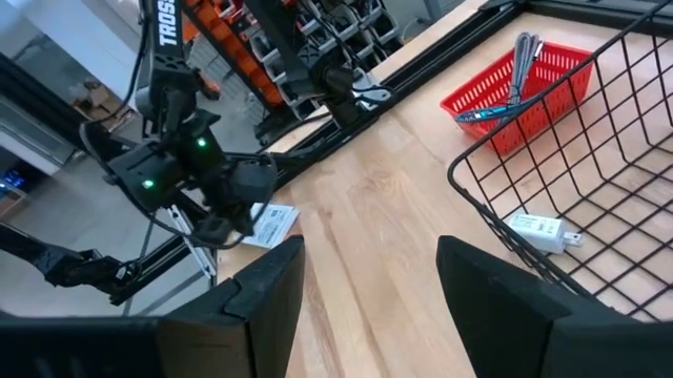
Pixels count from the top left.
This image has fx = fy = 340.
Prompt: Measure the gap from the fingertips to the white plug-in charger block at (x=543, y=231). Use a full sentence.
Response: The separation between the fingertips and the white plug-in charger block at (x=543, y=231) measures 282 mm.

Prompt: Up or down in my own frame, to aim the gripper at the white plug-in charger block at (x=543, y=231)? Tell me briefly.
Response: Go down.

